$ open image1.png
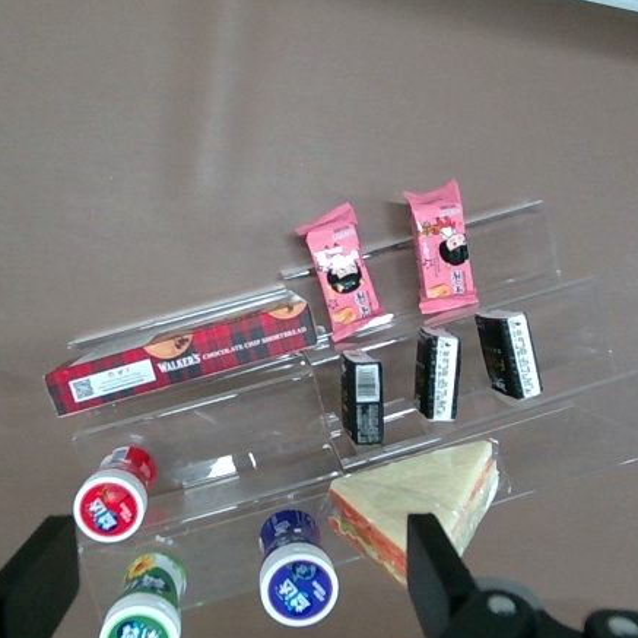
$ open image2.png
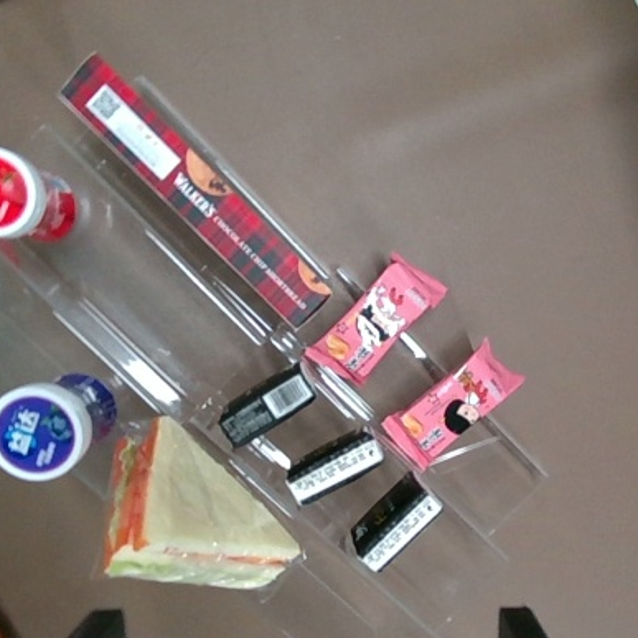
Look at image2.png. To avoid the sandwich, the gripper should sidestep right.
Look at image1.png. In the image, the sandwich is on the right.
